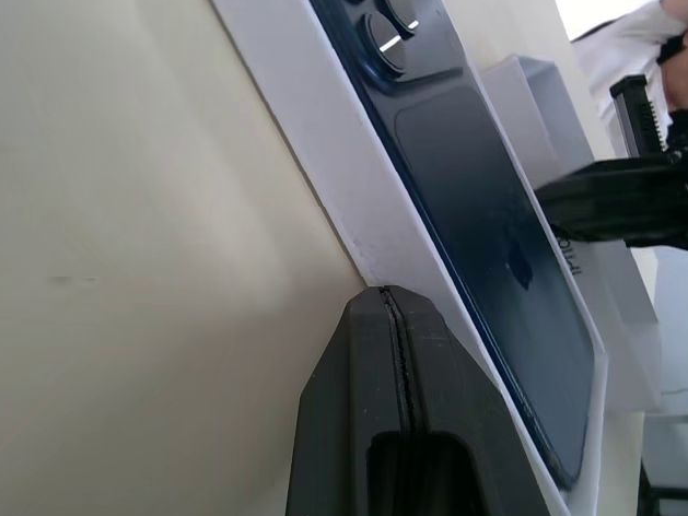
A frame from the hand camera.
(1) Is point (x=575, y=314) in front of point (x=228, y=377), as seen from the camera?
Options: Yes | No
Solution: No
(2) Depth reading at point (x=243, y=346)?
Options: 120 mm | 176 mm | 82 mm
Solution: 82 mm
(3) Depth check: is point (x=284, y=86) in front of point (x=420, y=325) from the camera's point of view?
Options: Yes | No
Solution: No
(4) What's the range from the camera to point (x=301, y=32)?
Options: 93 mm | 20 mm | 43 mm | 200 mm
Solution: 93 mm
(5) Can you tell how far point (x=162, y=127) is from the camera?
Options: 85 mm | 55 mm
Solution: 85 mm
